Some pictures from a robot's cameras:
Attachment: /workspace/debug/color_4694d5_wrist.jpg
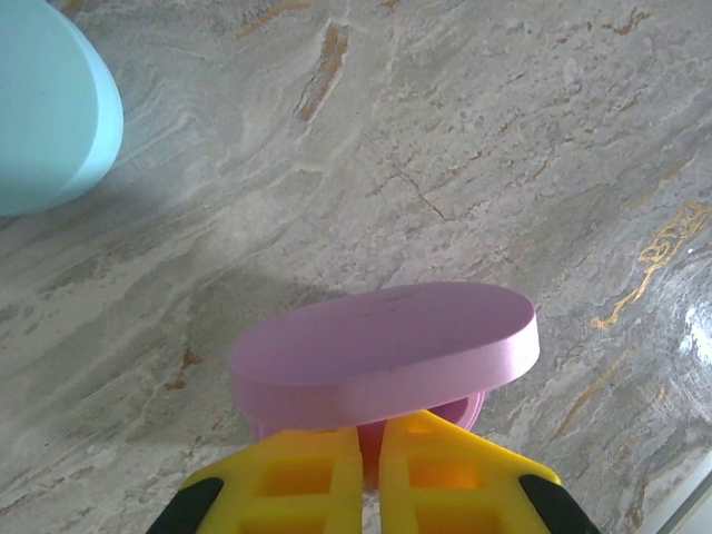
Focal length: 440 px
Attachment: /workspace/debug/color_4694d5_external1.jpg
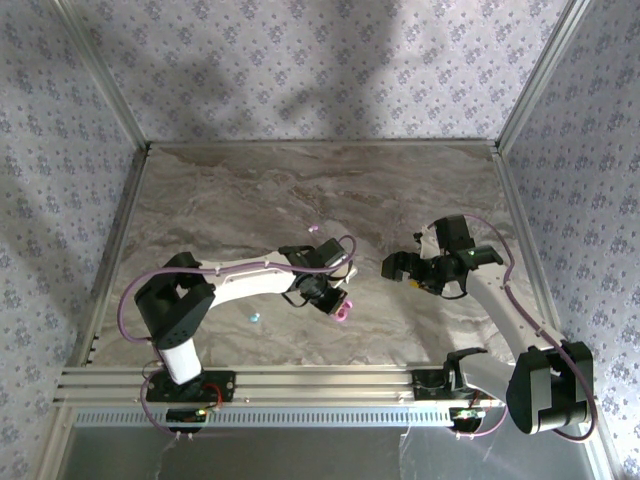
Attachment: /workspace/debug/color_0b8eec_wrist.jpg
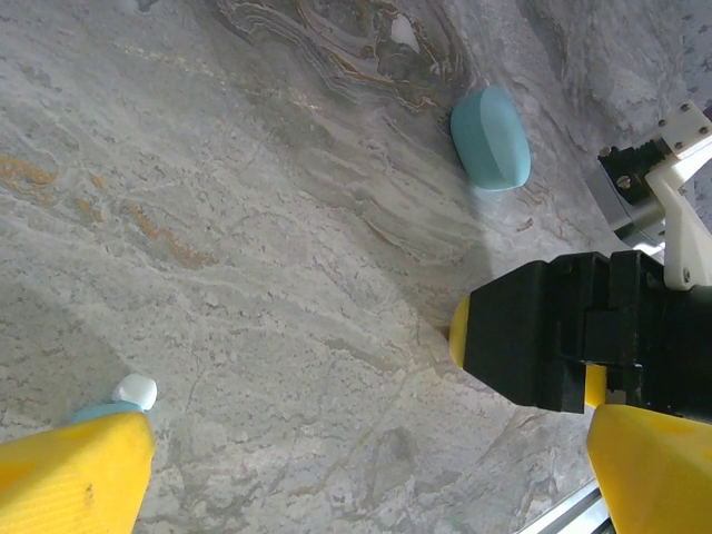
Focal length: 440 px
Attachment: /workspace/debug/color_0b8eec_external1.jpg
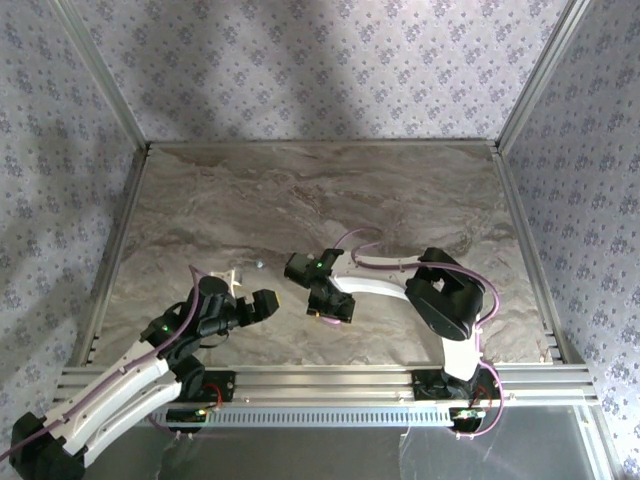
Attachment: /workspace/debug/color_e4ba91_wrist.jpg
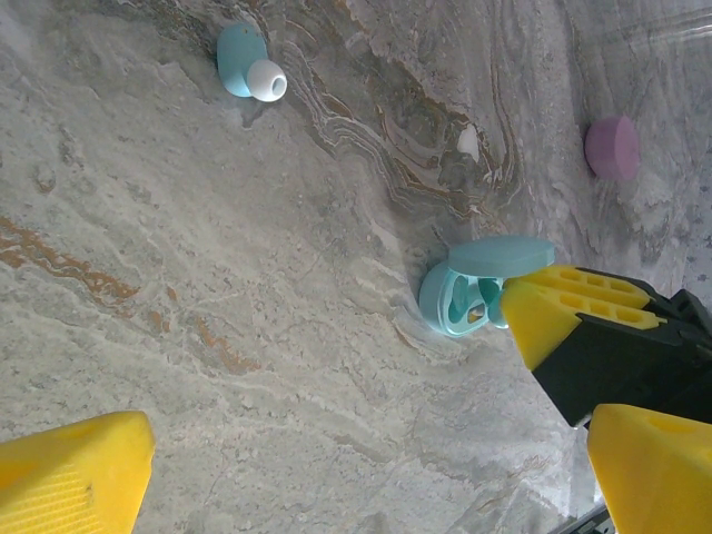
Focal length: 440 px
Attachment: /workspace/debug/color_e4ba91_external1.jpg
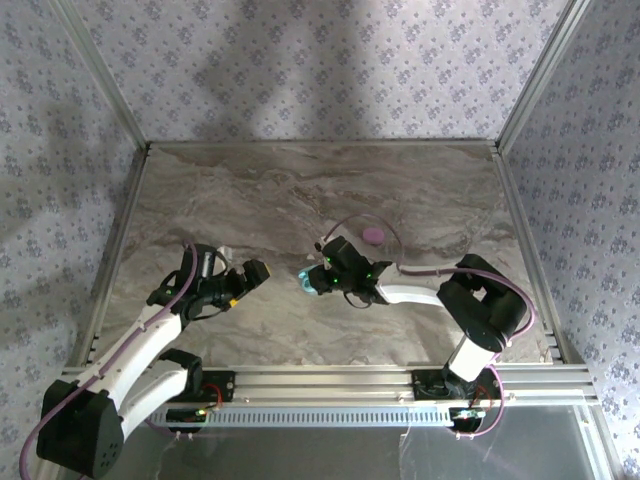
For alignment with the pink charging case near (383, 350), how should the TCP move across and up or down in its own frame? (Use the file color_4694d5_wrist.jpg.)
That's 0 cm to the right and 3 cm up.

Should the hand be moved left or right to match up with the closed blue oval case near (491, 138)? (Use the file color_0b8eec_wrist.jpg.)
Right, judging by the image.

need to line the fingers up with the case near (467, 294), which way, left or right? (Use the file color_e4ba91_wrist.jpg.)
For the case near (467, 294), it's right.

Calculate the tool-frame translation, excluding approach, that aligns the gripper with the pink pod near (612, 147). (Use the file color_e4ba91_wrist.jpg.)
Translate 18 cm to the right and 1 cm up.

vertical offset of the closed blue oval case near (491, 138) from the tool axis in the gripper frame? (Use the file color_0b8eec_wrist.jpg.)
Go 3 cm up.

